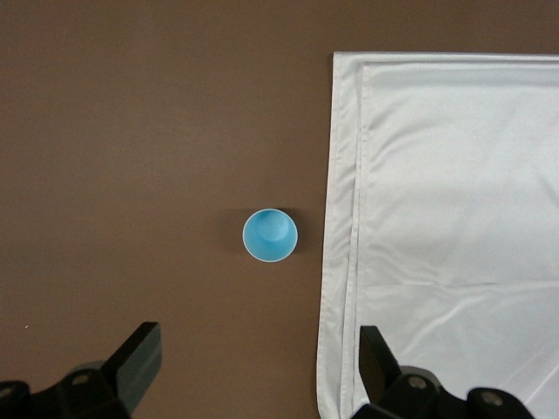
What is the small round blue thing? A cup or small bowl
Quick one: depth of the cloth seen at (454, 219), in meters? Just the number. 0.545
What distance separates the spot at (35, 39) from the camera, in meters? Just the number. 0.527
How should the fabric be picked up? Pinch it gently at an edge or corner and lift it slowly.
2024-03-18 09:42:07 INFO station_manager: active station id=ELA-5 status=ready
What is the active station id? ELA-5
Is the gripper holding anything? No, the gripper's jaws are open with nothing held between them.
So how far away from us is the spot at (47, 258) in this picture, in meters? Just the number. 0.573
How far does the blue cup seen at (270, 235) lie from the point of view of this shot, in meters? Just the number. 0.553
